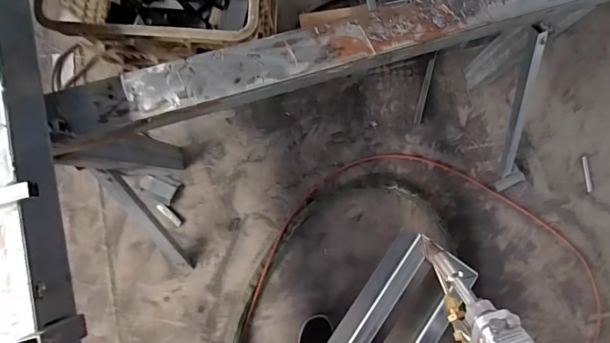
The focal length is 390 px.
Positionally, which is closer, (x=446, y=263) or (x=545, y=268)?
(x=446, y=263)

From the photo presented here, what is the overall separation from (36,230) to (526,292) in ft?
4.152

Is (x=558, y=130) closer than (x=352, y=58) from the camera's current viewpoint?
No

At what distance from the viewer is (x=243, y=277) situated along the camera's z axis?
1.260 m

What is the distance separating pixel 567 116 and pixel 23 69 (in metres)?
1.449

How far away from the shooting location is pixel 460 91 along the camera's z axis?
1251mm

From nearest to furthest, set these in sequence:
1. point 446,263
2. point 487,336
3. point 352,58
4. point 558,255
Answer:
point 487,336
point 446,263
point 352,58
point 558,255

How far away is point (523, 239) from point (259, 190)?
2.871ft

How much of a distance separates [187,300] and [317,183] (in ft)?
1.696

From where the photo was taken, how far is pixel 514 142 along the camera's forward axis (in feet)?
3.514

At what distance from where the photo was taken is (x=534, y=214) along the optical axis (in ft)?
4.034

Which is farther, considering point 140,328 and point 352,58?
point 140,328

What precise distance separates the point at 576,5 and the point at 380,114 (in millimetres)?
671

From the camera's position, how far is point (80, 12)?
30.06 inches

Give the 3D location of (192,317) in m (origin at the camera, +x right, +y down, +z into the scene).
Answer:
(-0.321, 0.428, 1.258)

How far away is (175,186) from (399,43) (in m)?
0.874

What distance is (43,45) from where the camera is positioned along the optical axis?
1.331 metres

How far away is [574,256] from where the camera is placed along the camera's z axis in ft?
3.944

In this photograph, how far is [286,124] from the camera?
1.294 m

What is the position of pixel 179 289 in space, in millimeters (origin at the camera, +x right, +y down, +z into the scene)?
(-361, 347, 1263)

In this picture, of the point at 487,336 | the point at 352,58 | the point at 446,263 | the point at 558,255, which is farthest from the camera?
the point at 558,255

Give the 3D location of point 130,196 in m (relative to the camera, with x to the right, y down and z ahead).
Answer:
(-0.419, 0.057, 1.048)

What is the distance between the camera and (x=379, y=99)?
1.256 m
